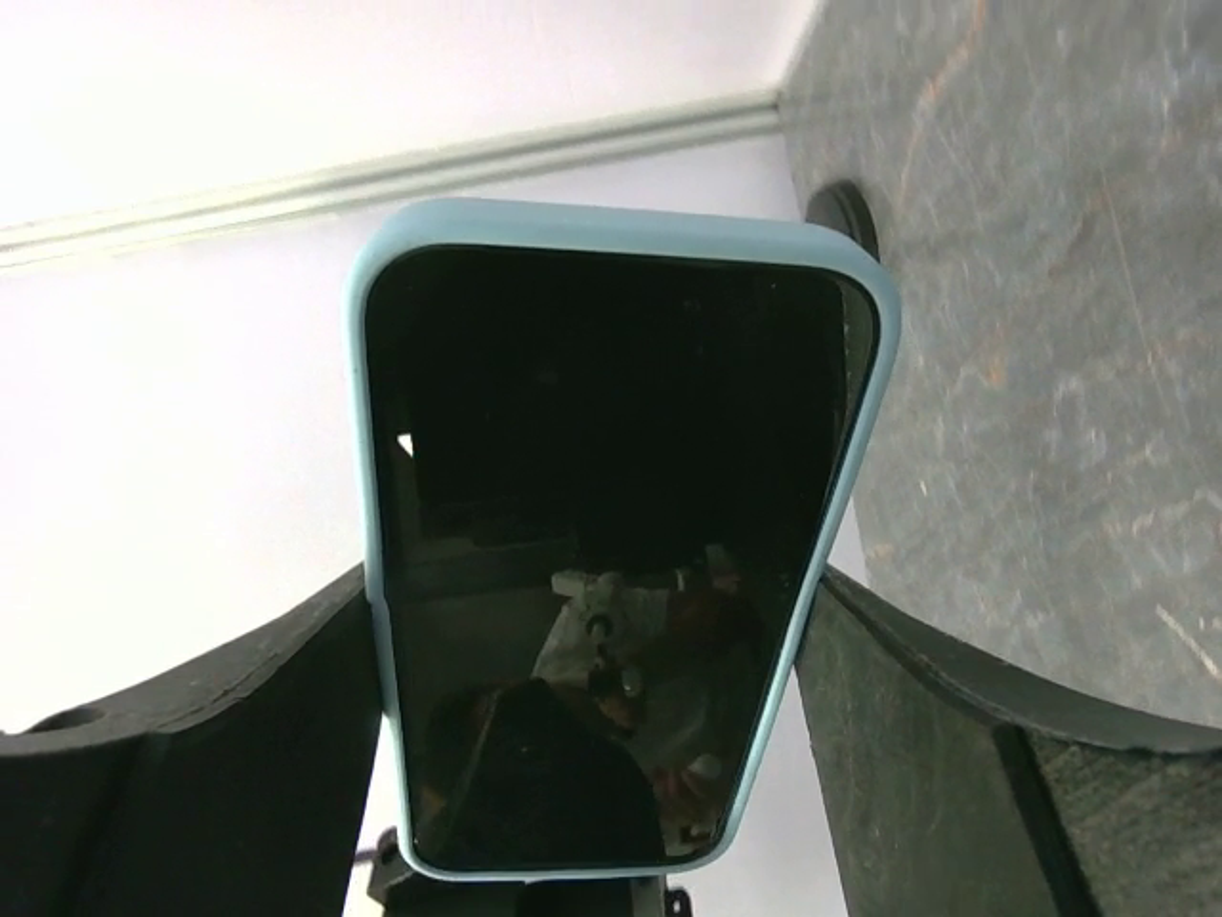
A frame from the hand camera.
### With the gripper opened to 3.2 centimeters, will the phone fit between the fingers? (Y/N)
N

### Depth reading at the phone? No need to be exact.
10 centimeters

